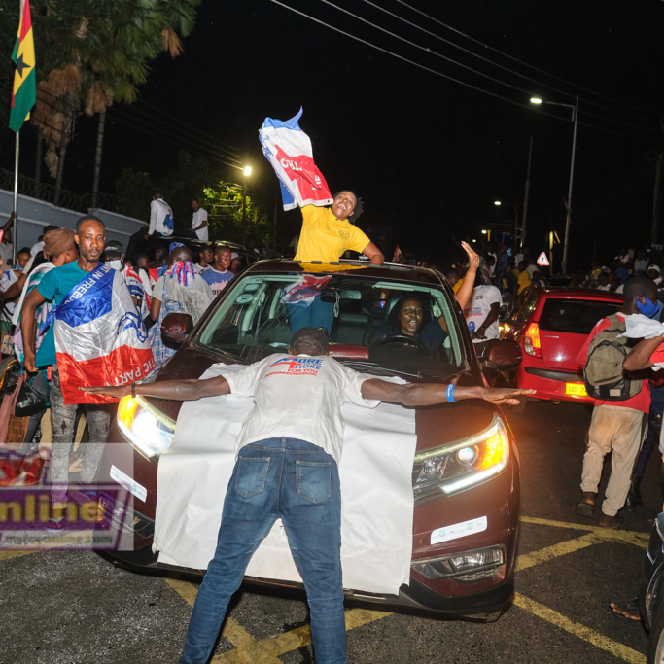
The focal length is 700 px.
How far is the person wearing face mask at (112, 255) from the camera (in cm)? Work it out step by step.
Opposite edges: (114, 240), (114, 269)
Physical size ≈ 23.5 cm
Size in pixels = 269 - 240 = 29 px
Depth = focal length × physical size / size in pixels = 700 × 23.5 / 29 = 567.2 cm
